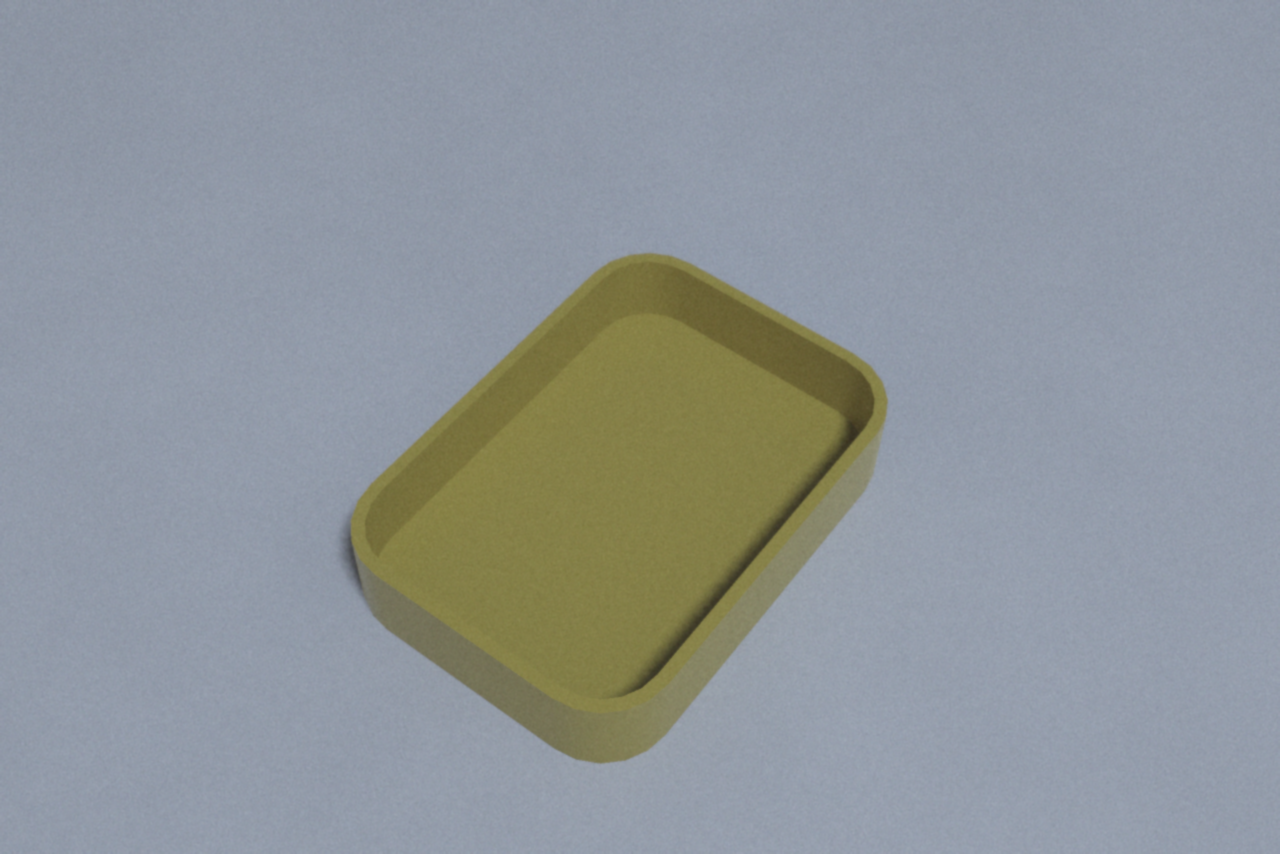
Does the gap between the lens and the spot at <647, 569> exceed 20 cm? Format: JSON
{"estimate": true}
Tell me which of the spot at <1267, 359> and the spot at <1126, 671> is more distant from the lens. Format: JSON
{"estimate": "spot at <1267, 359>"}
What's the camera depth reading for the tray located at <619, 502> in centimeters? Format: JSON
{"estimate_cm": 29.4}
